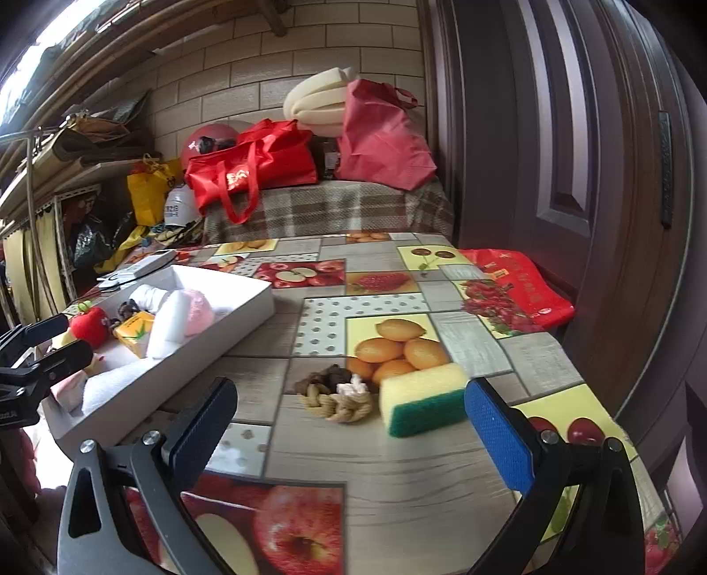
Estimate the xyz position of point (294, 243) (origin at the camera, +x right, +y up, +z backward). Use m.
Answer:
(-0.128, 0.130, -0.613)

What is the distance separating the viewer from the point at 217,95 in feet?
2.686

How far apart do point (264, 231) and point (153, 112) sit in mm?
970

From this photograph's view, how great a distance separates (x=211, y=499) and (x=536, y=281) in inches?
28.81

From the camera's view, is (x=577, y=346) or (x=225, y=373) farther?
(x=577, y=346)

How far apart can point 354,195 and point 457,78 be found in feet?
1.646

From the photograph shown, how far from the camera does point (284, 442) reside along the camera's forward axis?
0.573 feet

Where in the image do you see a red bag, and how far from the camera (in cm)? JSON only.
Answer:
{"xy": [517, 288], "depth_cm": 57.5}

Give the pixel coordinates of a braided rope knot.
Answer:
(336, 396)

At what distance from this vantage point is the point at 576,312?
0.445m

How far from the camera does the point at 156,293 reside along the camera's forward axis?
0.321 meters

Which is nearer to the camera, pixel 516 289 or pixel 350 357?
pixel 350 357

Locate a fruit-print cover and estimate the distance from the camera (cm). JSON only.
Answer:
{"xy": [354, 465], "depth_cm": 15.7}

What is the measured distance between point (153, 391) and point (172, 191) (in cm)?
94.1

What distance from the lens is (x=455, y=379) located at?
16.8 cm

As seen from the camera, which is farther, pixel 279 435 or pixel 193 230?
pixel 193 230

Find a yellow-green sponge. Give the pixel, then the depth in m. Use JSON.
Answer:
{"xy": [422, 398], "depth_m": 0.158}

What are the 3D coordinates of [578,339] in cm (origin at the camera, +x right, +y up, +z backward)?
(49.3, -8.5, -43.2)

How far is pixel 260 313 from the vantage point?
1.026 feet

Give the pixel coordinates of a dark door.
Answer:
(575,133)

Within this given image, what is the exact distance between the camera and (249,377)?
237mm

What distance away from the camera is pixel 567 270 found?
47.8 centimetres
